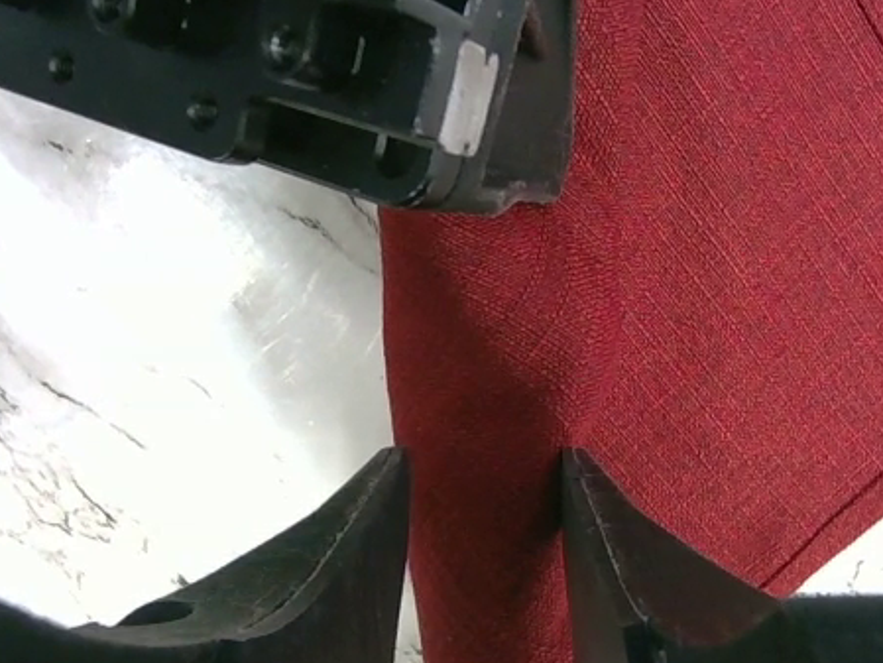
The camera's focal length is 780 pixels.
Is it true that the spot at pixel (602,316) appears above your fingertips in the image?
Yes.
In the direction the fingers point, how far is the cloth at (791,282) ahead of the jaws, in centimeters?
5.5 cm.
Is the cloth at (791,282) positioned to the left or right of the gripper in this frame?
Right.
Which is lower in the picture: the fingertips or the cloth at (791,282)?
The fingertips.
